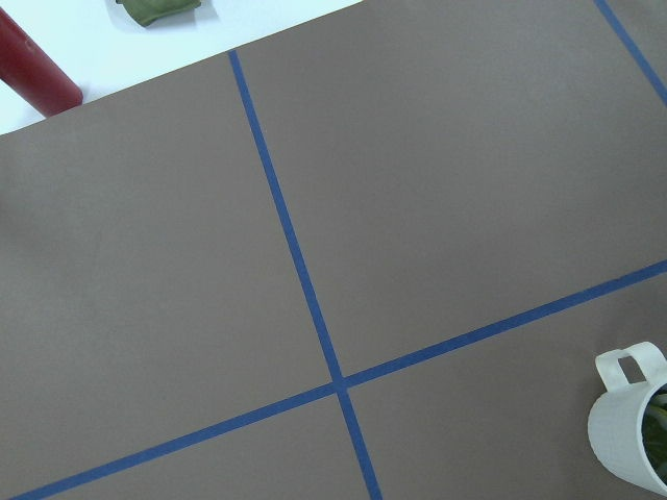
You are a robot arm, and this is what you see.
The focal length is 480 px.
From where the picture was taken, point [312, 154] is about 51.3cm away.
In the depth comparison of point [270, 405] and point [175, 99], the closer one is point [270, 405].
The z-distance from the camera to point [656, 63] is 49.7cm.
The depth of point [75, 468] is 44.2cm.
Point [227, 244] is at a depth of 49.2cm.
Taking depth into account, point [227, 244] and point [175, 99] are 19.3cm apart.
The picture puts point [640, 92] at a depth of 48.9cm.
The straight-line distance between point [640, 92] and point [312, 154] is 34.0cm.
